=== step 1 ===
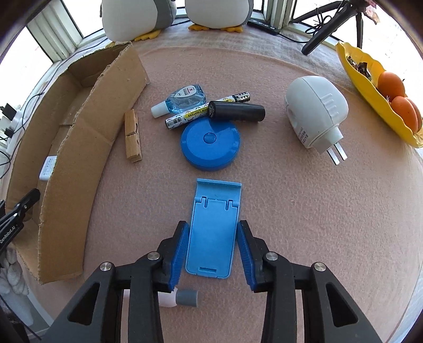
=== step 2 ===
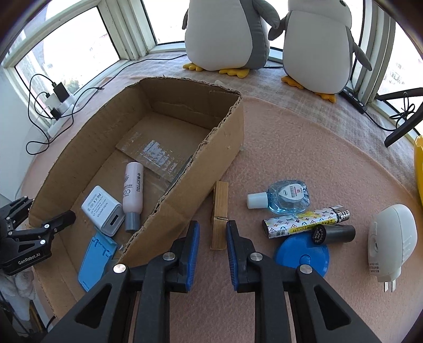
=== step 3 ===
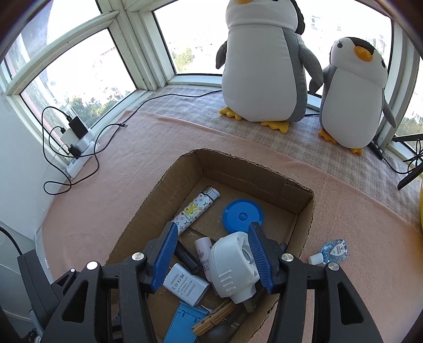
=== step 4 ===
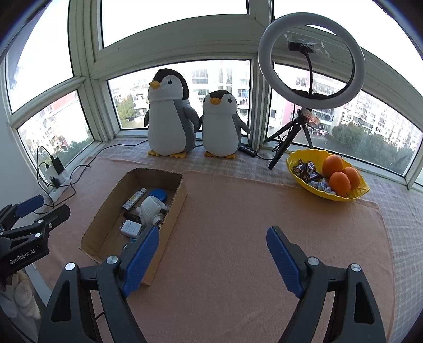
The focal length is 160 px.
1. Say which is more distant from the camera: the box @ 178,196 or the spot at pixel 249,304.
Between the box @ 178,196 and the spot at pixel 249,304, the one lying at greater depth is the box @ 178,196.
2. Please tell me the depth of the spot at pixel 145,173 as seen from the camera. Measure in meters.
The distance from the camera to the spot at pixel 145,173 comes out to 0.414 m.
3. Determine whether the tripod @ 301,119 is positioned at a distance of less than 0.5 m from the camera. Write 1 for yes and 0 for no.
1
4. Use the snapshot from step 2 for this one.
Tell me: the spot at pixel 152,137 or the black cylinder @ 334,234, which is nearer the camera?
Between the black cylinder @ 334,234 and the spot at pixel 152,137, the nearer to the camera turns out to be the black cylinder @ 334,234.
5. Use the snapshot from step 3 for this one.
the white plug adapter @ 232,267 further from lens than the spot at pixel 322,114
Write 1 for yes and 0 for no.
0
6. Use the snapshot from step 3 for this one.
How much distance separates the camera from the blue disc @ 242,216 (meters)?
The picture puts the blue disc @ 242,216 at a depth of 0.190 m.
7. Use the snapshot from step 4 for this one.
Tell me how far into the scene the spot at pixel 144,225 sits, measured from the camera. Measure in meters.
The distance from the camera to the spot at pixel 144,225 comes out to 0.334 m.
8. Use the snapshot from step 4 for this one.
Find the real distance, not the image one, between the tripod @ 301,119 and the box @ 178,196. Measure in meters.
The direct distance between the tripod @ 301,119 and the box @ 178,196 works out to 0.386 m.
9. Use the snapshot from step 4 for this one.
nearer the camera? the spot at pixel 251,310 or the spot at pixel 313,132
Depth-wise, of the spot at pixel 251,310 and the spot at pixel 313,132, the nearer is the spot at pixel 251,310.
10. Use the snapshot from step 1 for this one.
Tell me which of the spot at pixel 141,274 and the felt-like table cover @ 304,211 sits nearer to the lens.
Of the two, the spot at pixel 141,274 and the felt-like table cover @ 304,211, the one nearest the camera is the spot at pixel 141,274.
